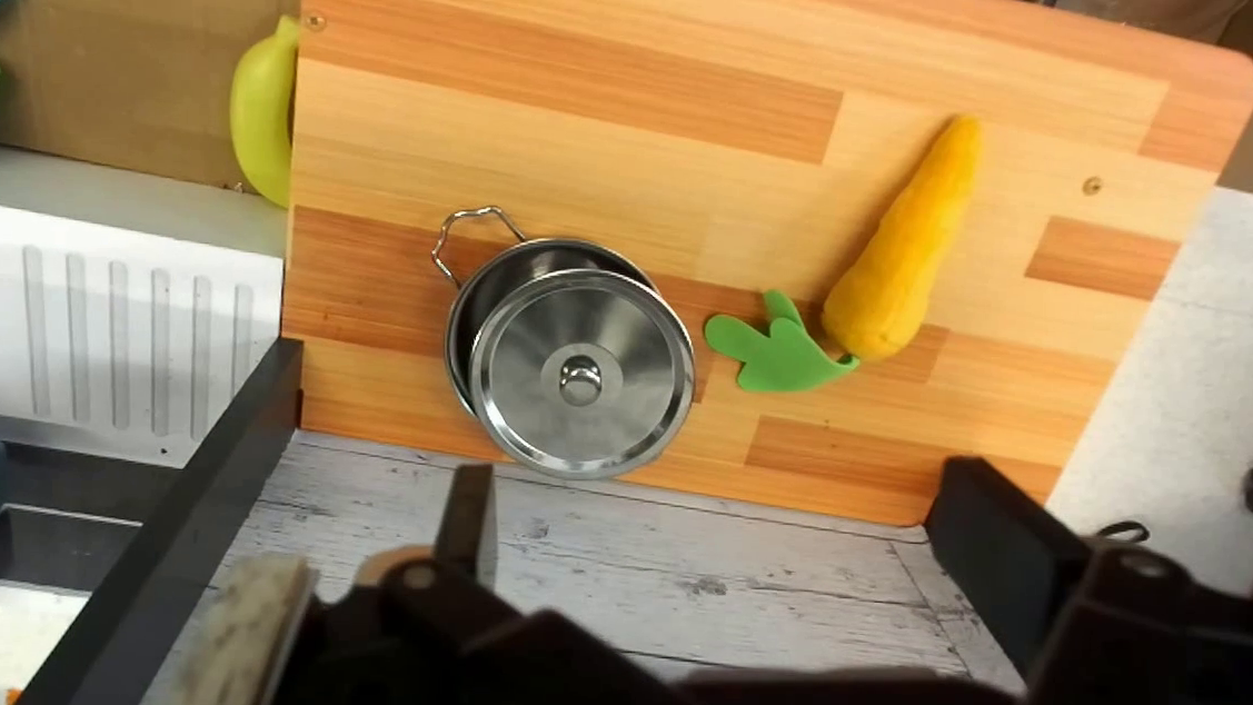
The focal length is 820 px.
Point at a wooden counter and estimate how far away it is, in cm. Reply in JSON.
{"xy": [593, 121], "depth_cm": 33.7}
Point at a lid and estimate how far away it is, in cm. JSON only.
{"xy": [582, 374], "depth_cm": 34.1}
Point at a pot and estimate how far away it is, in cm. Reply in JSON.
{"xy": [520, 271], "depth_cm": 33.8}
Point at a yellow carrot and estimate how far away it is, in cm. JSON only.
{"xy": [905, 245], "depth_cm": 33.2}
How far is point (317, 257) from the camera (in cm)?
36.0
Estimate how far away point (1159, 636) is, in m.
0.094
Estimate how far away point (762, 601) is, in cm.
35.4
